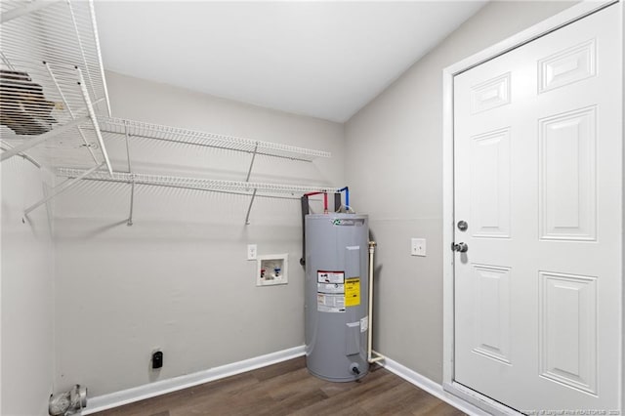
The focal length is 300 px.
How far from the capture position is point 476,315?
5.86ft

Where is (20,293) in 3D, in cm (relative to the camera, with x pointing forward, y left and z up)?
(117, 114, -33)

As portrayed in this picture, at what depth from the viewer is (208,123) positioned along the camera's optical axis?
2.16 meters

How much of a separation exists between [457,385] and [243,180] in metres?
1.98

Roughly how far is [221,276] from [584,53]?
241 centimetres

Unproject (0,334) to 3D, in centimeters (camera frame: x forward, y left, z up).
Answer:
(98, 102, -41)

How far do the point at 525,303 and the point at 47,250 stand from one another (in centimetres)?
253

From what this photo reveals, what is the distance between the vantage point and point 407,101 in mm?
2191

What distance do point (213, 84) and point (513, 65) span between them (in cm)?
184

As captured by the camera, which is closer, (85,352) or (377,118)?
(85,352)

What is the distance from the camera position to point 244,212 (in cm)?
228

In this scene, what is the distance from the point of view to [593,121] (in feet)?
4.44

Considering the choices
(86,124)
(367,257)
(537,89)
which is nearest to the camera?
(86,124)

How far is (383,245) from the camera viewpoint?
238 cm

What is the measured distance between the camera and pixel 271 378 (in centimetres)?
213

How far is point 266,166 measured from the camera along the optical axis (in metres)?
2.39

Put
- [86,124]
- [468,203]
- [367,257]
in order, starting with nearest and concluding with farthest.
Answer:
[86,124] → [468,203] → [367,257]

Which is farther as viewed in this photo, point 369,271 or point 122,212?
point 369,271

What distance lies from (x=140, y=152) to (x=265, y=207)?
0.93m

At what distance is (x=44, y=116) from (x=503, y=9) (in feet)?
7.13

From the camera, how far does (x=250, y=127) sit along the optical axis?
233 centimetres

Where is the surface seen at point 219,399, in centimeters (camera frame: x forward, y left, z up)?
(188, 59, -120)

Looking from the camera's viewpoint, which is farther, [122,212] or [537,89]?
[122,212]
